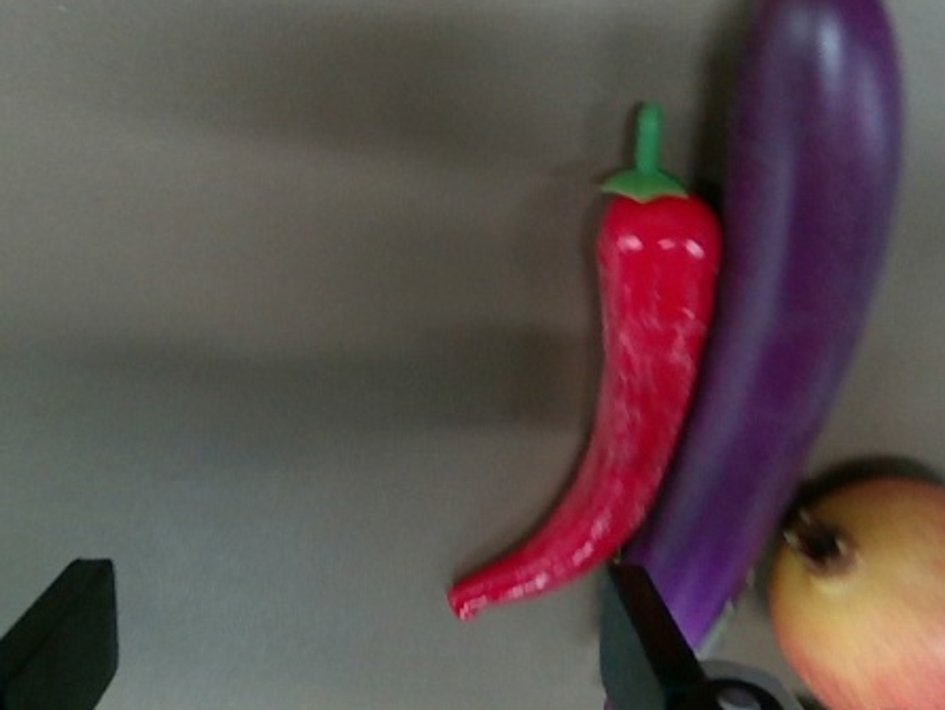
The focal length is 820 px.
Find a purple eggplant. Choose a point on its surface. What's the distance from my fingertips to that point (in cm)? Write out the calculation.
Where the fingertips would meet: at (361, 580), depth ≈ 16.4 cm
Purple eggplant: at (814, 149), depth ≈ 18.1 cm
Forward = object depth - fingertip depth = 18.1 - 16.4 = 1.7 cm
Right of the fingertips ≈ 9.9 cm
Down from the fingertips ≈ -8.9 cm
Total distance = sqrt(forward^2 + right^2 + down^2) = sqrt(1.7^2 + 9.9^2 + (-8.9)^2) = 13.4 cm
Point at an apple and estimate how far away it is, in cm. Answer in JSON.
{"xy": [912, 605], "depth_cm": 21.5}
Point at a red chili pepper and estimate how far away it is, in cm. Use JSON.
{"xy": [657, 249], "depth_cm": 20.1}
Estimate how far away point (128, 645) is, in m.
0.275
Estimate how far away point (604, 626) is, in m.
0.146
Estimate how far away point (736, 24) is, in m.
0.201
